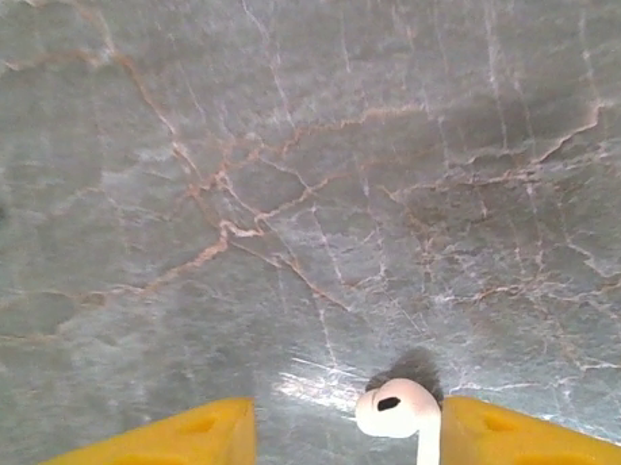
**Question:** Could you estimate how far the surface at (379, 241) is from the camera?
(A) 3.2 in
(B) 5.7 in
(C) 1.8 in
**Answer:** (B) 5.7 in

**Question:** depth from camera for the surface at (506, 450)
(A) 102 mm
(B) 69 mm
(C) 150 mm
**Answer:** (B) 69 mm

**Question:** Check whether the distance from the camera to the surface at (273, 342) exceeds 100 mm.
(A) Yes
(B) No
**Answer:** (A) Yes

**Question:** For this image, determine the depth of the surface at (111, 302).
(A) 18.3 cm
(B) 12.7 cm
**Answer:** (A) 18.3 cm

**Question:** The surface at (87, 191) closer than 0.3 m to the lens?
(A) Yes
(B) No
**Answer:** (A) Yes

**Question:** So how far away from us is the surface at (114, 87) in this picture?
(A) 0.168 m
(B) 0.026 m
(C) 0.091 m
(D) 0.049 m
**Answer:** (A) 0.168 m

